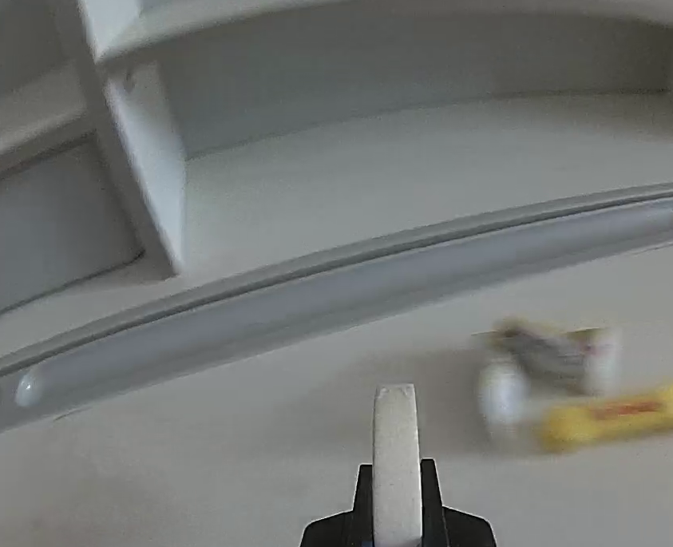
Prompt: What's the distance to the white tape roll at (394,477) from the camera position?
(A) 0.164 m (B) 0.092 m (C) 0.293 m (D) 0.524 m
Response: B

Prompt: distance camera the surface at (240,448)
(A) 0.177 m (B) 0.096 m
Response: A

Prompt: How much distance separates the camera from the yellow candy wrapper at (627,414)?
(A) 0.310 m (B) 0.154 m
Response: B

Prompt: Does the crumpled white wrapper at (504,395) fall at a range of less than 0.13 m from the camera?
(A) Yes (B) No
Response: B

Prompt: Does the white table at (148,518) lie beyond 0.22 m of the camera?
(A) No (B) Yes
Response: A

